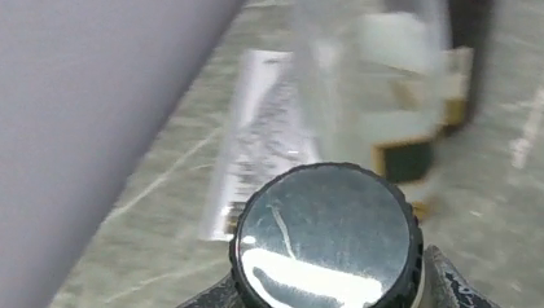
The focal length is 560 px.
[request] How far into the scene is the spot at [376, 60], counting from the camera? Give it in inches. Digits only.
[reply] 9.2
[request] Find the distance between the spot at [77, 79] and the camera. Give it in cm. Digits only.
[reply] 42.2
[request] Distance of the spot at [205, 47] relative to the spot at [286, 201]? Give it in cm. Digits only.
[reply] 45.3
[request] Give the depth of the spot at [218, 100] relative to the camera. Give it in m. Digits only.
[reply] 0.486
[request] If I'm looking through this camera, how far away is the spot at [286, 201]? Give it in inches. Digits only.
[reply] 4.4
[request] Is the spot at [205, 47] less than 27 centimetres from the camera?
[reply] no
